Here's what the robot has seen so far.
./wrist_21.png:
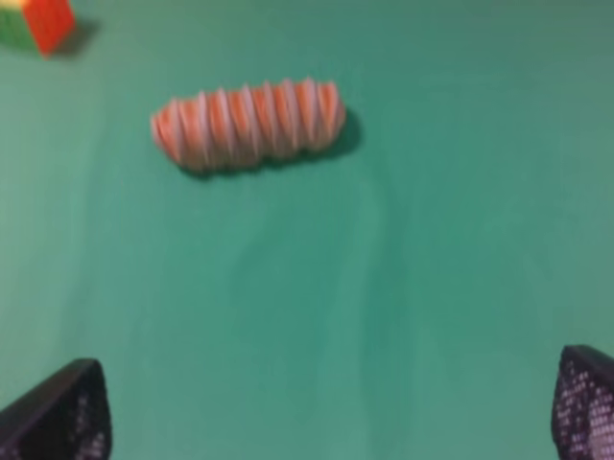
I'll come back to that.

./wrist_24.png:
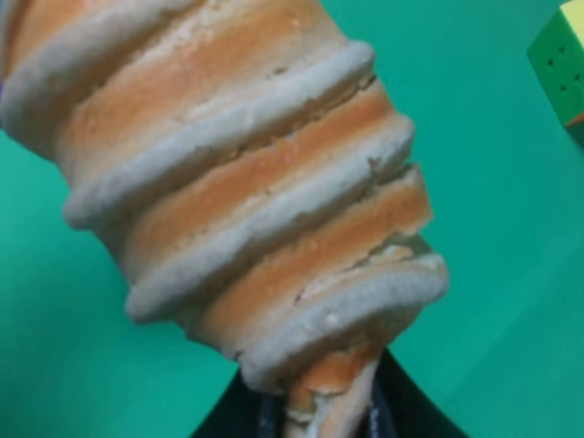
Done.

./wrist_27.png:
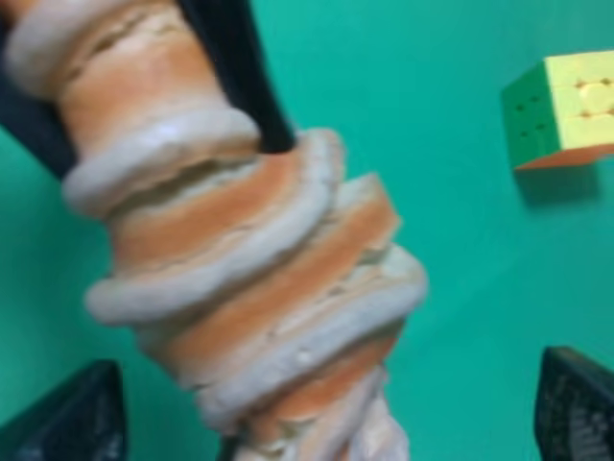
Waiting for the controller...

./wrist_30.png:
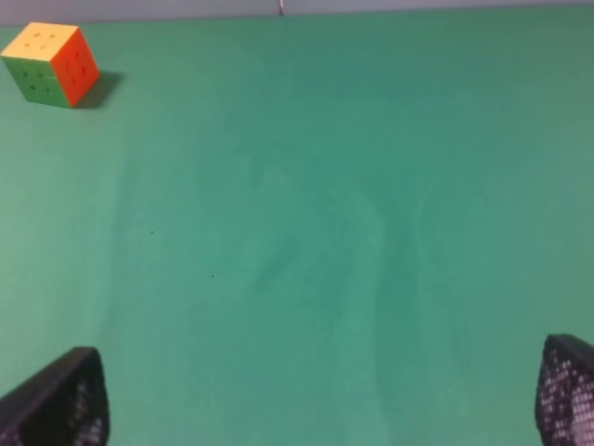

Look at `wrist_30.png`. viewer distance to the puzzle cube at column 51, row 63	534 mm
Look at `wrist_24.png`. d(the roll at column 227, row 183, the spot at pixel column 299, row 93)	18 mm
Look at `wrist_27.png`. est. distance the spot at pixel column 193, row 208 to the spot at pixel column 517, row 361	319 mm
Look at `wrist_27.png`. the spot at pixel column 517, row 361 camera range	387 mm
